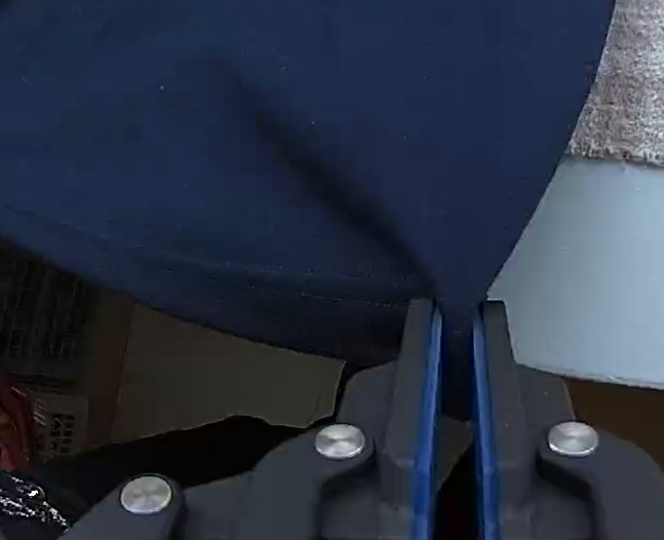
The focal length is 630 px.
proximity winner the surface at column 359, row 293 vs the surface at column 93, row 525: The surface at column 93, row 525
the surface at column 67, row 226 camera depth: 26.6 centimeters
the surface at column 559, row 293 range from camera: 20.5 centimeters
the surface at column 515, row 464 distance to camera: 8.3 centimeters
the surface at column 38, row 367 depth from viewpoint: 129.4 centimeters
distance camera to the surface at column 646, row 516: 6.6 centimeters
